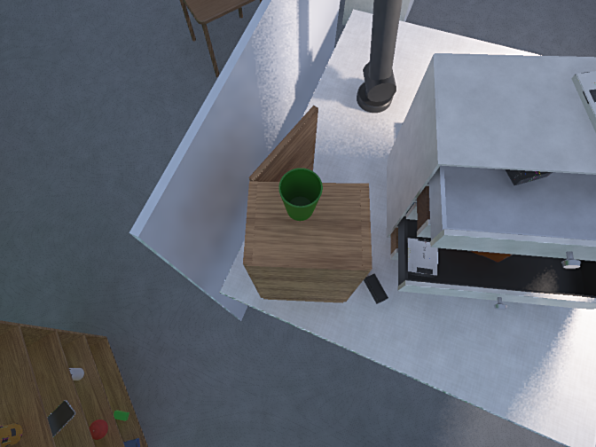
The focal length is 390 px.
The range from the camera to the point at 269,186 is 80.4 centimetres.
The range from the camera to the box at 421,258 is 104.6 centimetres.
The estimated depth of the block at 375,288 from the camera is 110.6 centimetres.
